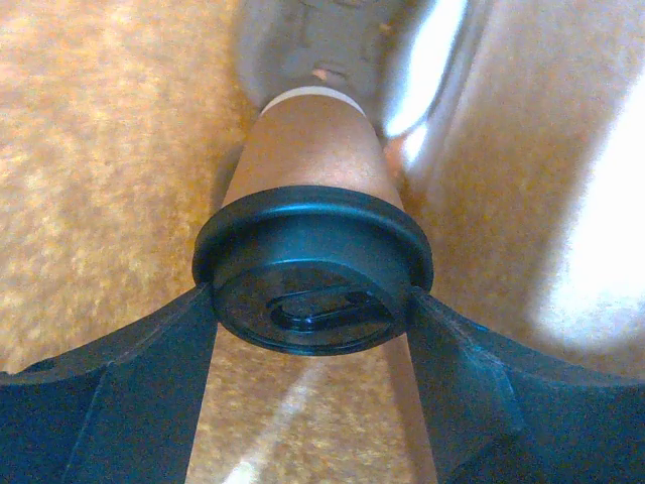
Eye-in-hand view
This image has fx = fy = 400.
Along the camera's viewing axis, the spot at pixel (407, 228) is 13.5 centimeters out.
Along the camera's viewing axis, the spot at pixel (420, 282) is 14.9 centimeters out.
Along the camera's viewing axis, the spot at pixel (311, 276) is 12.3 centimeters out.
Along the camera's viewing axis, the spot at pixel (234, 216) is 12.8 centimeters out.
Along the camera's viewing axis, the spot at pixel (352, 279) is 12.5 centimeters out.
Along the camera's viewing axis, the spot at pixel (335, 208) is 12.5 centimeters out.
